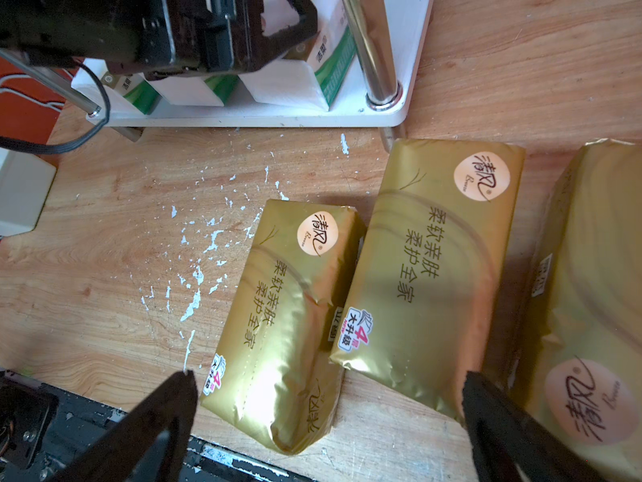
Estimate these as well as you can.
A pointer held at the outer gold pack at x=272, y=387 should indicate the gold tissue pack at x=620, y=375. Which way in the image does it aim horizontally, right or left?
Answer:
Right.
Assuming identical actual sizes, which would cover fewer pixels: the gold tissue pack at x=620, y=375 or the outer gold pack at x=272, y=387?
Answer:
The outer gold pack.
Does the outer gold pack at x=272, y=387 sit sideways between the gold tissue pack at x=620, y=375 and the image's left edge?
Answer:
Yes.
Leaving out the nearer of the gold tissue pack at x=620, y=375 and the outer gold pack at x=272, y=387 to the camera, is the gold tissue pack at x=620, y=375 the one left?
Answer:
No.
